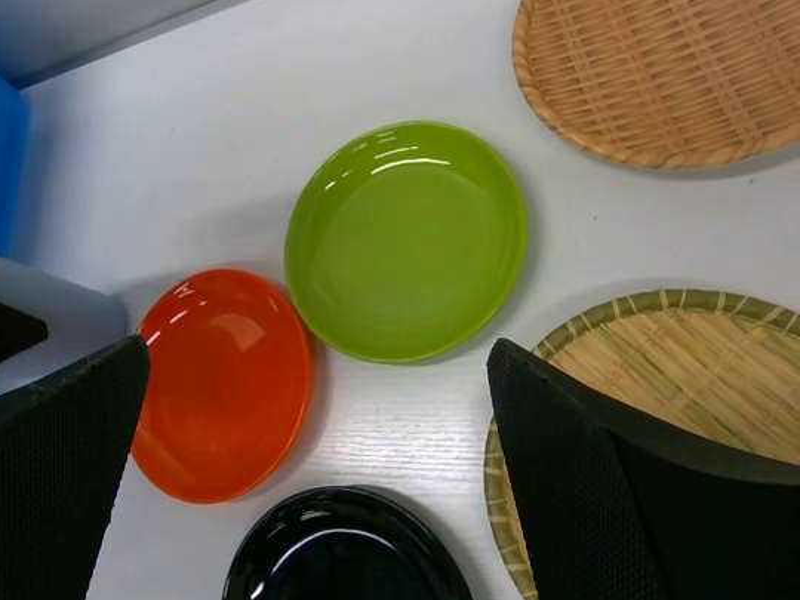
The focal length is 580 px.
In a straight line, is the green plate seen at 406,237 within 11 cm of where the gripper's fingertips are? Return a boolean.
=> False
If the fingertips moved straight toward the black plate seen at 337,563 and could travel 10 cm, would they reach it? Return a boolean.
=> False
